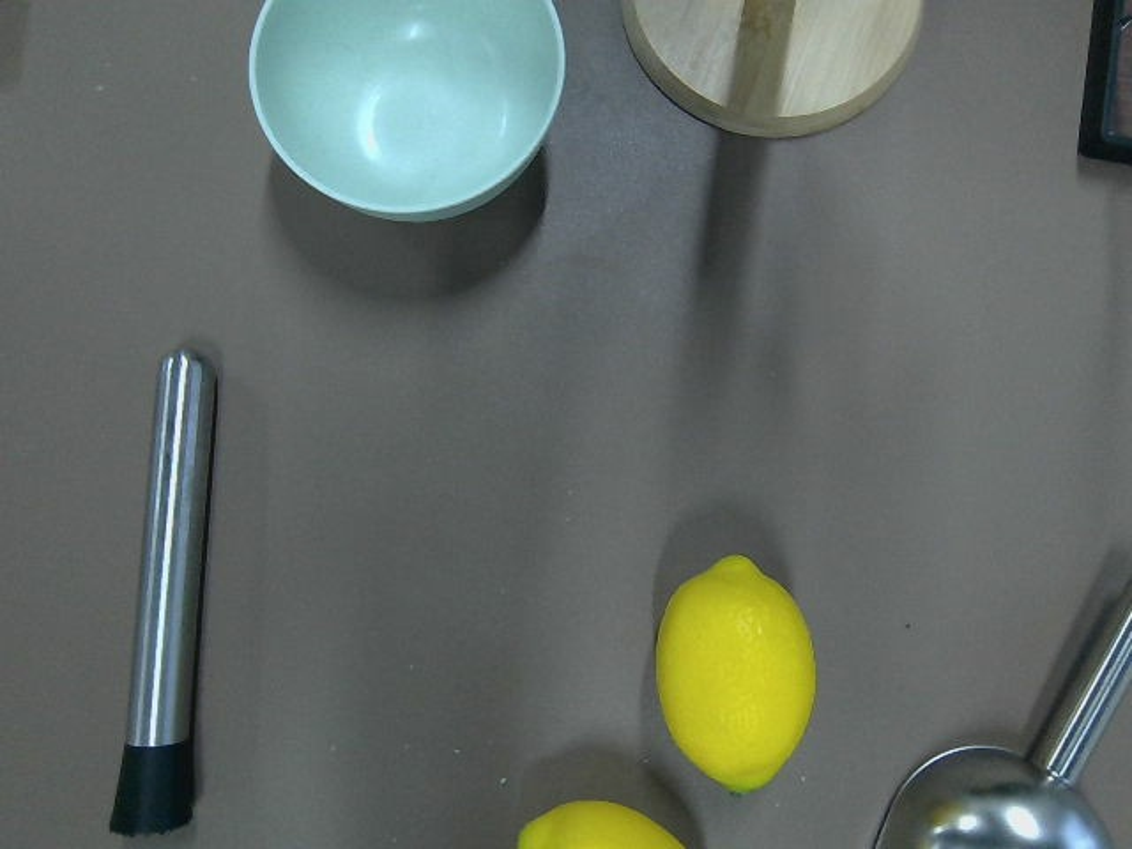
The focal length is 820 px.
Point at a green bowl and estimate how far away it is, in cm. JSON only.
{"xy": [411, 107], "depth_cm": 39.7}
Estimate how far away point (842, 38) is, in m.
0.395
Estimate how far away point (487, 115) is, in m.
0.395
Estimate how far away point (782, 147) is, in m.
0.400
